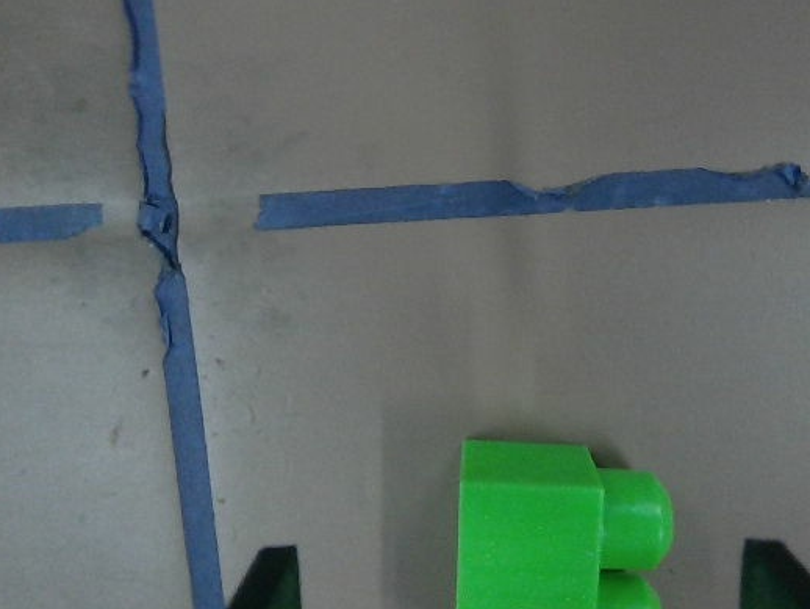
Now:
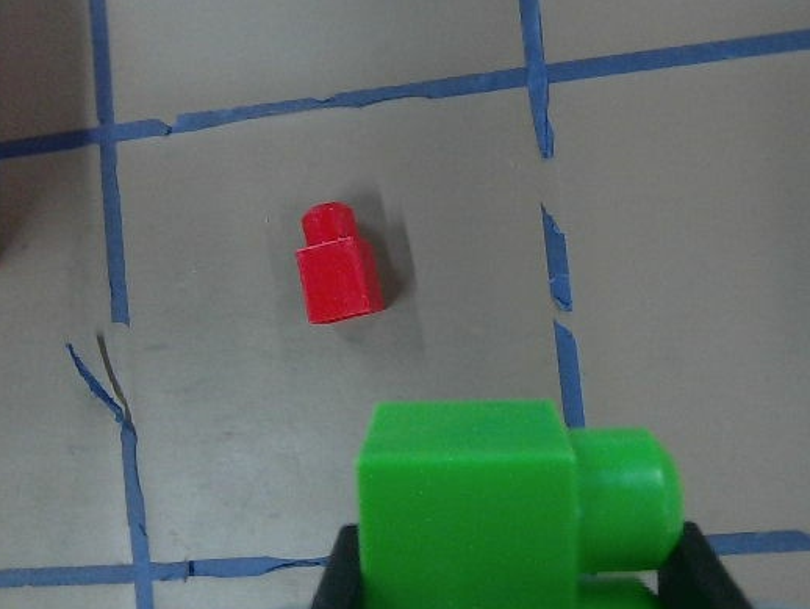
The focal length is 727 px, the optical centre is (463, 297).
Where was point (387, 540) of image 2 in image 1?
moved
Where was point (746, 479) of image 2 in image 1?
[430, 95]
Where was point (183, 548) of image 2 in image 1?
out of view
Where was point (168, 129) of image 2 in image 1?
out of view
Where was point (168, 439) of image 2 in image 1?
out of view
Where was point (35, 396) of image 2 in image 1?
out of view
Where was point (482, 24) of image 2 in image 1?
out of view
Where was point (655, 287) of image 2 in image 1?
out of view
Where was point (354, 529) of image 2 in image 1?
on the gripper
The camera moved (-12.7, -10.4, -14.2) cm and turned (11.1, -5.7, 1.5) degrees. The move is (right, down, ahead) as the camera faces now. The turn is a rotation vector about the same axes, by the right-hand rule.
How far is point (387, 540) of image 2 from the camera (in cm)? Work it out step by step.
In image 1: it moved, so can't triangulate
Depth ≈ 12.4 cm
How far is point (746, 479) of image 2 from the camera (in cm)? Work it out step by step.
In image 1: (430, 95)
Lens distortion: small
Without the rotation = (430, 95) rotated by (-11.1, 5.7, -1.5) degrees = (499, 241)
Disparity in x = 499 - 746 = -247 px
Pixels from centre = 499 - 463 = 36 px
Depth = (focal length × move right - pixels from centre × move ahead) / disparity = (727 × (-12.7) - 36 × (-14.2)) / (-247) = (-9232.9 - (-511.2)) / (-247) = -8721.7 / (-247) = 35.3 cm
